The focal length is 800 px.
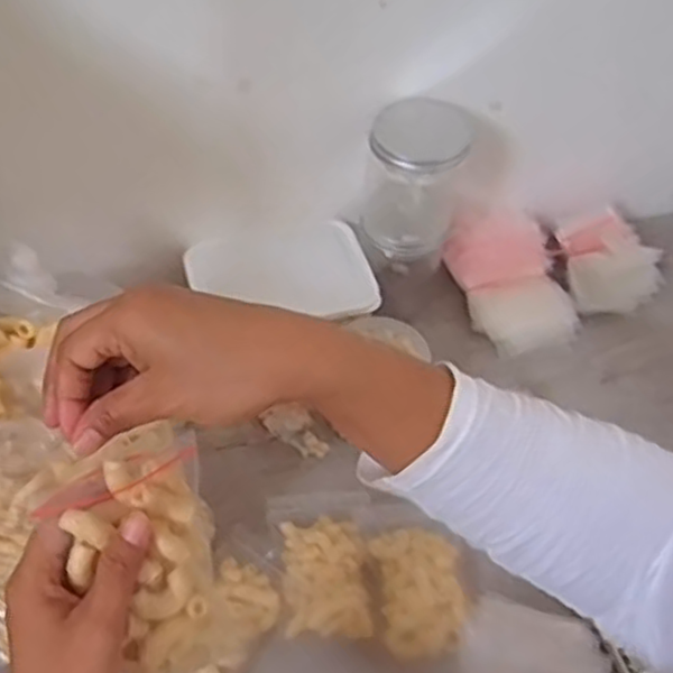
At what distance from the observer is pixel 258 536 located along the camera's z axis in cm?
73.9

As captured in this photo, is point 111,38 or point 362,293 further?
point 362,293

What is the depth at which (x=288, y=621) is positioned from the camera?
0.692 m

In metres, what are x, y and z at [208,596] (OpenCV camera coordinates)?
(-0.070, 0.142, 0.420)

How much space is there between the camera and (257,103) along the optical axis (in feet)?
2.423

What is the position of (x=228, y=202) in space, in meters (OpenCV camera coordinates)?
(-0.112, -0.134, 0.812)

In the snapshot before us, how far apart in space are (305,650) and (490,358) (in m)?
0.384

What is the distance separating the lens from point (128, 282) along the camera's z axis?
83.4cm

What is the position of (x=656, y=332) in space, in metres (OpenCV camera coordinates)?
(0.345, 0.000, 0.949)

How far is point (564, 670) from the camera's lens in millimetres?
670

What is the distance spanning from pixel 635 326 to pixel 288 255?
395 millimetres

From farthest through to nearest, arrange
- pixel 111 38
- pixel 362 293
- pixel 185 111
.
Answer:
pixel 362 293 > pixel 185 111 > pixel 111 38

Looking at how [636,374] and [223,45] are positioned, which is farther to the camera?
[636,374]

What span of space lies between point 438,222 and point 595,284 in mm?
200

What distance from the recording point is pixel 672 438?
2.928 feet

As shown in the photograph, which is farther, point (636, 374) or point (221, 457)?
point (636, 374)

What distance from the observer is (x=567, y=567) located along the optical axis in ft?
1.362

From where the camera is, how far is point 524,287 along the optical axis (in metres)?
0.929

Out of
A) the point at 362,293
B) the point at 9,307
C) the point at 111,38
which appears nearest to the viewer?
the point at 9,307

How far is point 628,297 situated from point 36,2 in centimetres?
67.2

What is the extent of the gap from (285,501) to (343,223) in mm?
303

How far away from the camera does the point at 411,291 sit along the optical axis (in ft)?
3.164

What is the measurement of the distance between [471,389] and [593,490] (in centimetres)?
7.2
